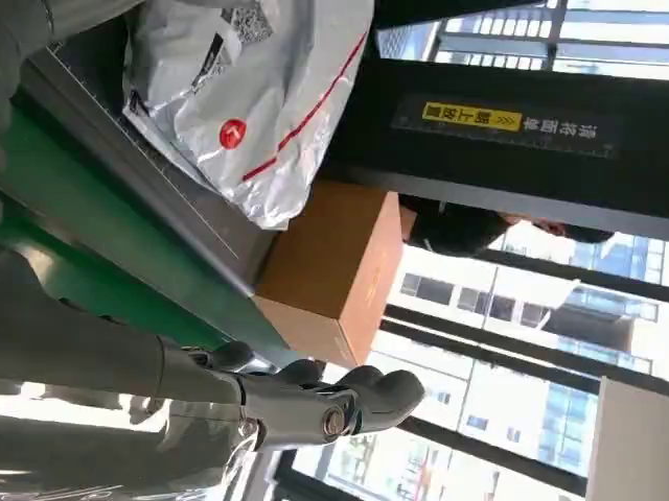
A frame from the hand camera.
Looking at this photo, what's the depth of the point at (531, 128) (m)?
0.456 m
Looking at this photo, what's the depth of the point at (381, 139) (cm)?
49.3 cm
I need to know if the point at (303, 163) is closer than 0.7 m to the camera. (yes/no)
Yes
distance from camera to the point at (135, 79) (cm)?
24.1 cm
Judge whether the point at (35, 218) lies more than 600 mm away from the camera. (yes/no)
No
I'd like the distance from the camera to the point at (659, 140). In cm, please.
42.5 cm
